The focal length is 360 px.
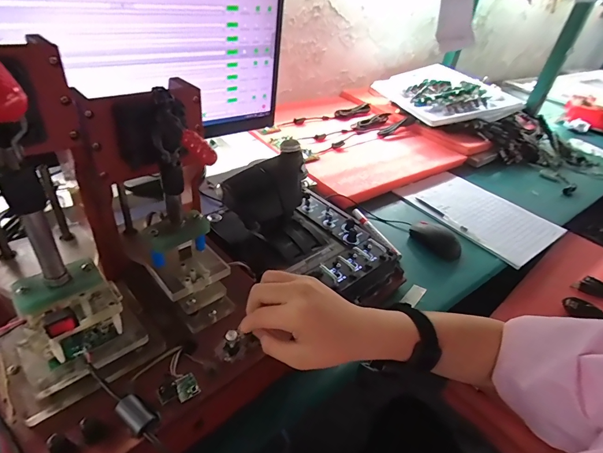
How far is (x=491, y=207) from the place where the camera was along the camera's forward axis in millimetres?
758

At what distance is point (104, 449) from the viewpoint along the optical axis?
271 mm

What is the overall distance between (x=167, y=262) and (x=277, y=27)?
496 millimetres

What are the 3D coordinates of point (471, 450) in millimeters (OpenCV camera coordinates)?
(342, 453, 719)

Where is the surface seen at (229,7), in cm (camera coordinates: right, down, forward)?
(-11.8, -36.0, 58.6)

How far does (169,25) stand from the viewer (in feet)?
1.823

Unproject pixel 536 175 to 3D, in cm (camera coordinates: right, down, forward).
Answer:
(59.9, -12.9, 90.7)

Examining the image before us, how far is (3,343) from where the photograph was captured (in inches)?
12.49

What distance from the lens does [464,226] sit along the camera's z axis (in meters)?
0.680

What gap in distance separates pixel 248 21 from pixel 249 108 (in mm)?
156

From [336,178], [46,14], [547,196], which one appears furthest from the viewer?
[547,196]

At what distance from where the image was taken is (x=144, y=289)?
381mm

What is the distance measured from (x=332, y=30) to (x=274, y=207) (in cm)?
75.6

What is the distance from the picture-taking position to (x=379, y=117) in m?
1.024

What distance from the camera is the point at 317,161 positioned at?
0.796m

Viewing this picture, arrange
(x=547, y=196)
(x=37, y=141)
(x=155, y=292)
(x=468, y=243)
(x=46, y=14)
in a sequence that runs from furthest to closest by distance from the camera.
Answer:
(x=547, y=196)
(x=468, y=243)
(x=46, y=14)
(x=155, y=292)
(x=37, y=141)

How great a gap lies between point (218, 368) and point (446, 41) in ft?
2.586

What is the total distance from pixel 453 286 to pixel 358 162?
393 millimetres

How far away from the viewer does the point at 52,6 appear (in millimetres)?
464

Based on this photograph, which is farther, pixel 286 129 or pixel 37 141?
pixel 286 129

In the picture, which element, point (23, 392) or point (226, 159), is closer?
point (23, 392)

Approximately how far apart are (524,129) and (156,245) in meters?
1.068

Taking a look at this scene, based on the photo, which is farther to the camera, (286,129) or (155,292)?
(286,129)
